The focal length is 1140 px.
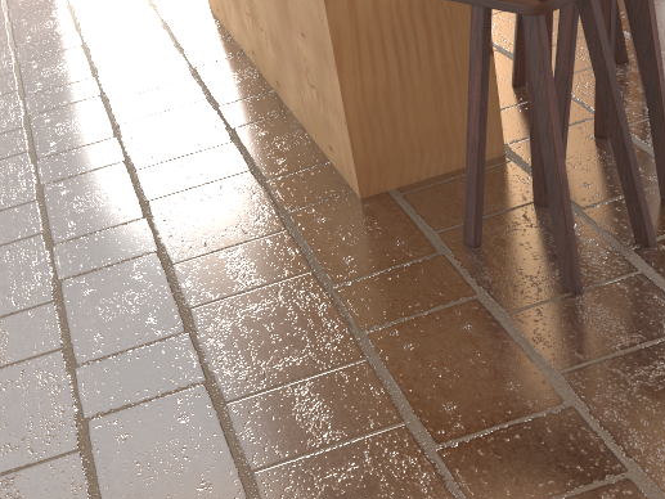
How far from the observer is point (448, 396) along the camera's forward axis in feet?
9.80

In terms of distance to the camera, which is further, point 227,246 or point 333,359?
point 227,246

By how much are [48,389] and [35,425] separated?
163mm

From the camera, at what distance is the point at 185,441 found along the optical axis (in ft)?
9.83

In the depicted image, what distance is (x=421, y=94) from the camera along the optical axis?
3854 mm

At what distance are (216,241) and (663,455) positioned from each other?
1.72m

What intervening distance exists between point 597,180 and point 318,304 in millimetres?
1035

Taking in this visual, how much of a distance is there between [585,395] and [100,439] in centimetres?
126

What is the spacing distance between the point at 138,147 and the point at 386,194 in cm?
125

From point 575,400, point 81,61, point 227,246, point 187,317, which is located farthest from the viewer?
point 81,61

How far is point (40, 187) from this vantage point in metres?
4.51

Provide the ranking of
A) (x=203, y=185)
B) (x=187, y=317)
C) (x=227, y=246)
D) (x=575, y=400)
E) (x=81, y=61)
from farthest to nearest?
(x=81, y=61), (x=203, y=185), (x=227, y=246), (x=187, y=317), (x=575, y=400)

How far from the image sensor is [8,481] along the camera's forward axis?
2.97 metres

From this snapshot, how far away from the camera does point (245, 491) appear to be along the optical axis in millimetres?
2799

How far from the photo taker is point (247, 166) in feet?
14.3

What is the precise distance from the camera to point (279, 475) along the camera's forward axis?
283cm

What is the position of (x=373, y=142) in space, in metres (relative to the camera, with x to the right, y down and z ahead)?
(0.14, -0.36, 3.88)

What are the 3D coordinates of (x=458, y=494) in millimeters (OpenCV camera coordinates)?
(284, 560, 2686)

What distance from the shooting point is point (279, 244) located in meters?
3.79

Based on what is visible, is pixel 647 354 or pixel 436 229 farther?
pixel 436 229

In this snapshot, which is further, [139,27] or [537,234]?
[139,27]

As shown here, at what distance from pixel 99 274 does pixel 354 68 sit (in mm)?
1098

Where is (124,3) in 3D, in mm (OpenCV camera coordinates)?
(-1202, -1427, 6479)
